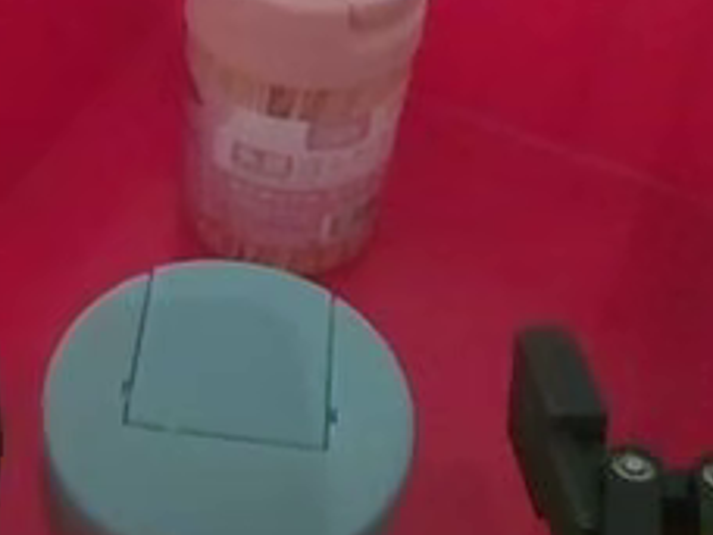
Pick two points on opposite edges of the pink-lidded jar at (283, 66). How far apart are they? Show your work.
True span ≈ 4.6 cm
Endpoints: (187, 53), (407, 84)
Span in the image = √((407 − 187)² + (84 − 53)²) = 222 px
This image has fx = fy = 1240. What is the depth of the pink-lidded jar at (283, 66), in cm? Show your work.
Distance = focal length × true span / span in the image = 1240 × 4.6 / 222 = 25.7 cm
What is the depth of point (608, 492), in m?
0.146
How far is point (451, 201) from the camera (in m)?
0.309
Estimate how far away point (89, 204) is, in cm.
30.5
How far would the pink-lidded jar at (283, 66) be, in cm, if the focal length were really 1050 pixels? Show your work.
Distance = focal length × true span / span in the image = 1050 × 4.6 / 222 = 21.8 cm
